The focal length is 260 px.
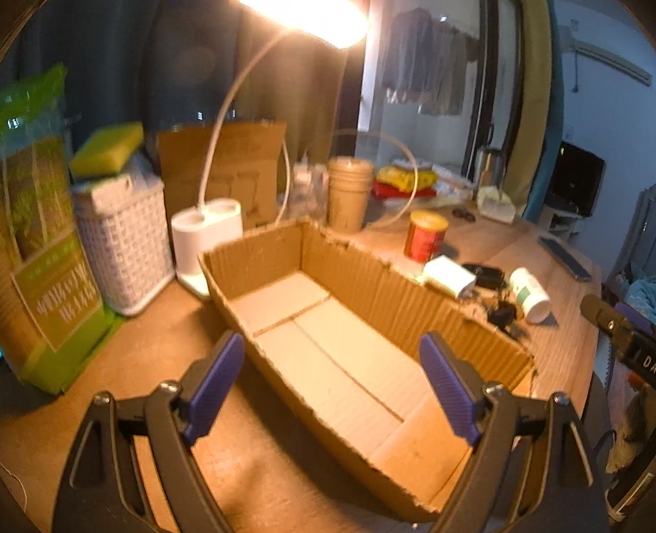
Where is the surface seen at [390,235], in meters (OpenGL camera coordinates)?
(0.104, 0.052, -0.427)

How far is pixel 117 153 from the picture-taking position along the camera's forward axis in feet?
0.49

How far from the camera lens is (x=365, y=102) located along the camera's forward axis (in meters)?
2.08

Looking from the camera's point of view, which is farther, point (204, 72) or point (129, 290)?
point (204, 72)

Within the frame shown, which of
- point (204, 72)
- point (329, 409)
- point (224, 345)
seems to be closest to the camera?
point (224, 345)

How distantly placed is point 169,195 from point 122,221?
104 mm

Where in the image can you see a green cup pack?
(38, 230)

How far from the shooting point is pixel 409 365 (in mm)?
207

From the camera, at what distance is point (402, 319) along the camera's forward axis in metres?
0.21

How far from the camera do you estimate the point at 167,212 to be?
281mm

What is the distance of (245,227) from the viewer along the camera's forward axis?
354 millimetres

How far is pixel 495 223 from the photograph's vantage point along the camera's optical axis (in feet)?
1.74

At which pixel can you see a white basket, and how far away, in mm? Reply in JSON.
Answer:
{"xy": [119, 243], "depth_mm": 181}

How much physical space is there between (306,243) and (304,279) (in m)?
0.04

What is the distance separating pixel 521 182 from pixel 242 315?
1307mm

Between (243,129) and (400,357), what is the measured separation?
295mm

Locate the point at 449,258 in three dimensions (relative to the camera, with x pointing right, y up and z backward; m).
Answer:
(0.191, 0.013, -0.380)

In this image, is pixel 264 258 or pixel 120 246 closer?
pixel 120 246

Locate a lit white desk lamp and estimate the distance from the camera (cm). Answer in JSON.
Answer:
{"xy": [206, 239], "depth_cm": 26.1}

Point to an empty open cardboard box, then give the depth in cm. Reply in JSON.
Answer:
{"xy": [339, 332], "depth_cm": 23.7}

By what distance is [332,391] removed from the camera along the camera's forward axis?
185mm
